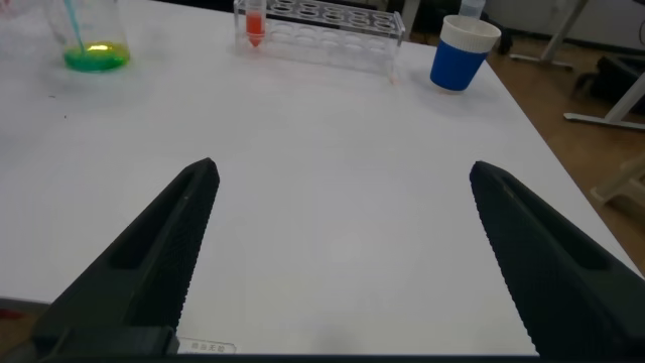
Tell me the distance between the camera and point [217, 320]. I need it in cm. From where the picture was taken, point [217, 320] is about 21.8 cm away.
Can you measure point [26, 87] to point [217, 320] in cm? The distance separating point [26, 87] and point [217, 320] is roughly 36.3 cm.
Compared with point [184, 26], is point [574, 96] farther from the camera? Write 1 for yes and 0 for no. 1
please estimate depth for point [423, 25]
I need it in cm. The camera is separated from point [423, 25] by 289.8 cm.
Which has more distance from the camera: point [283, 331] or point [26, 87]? Measured from the camera, the farther of point [26, 87] and point [283, 331] is point [26, 87].
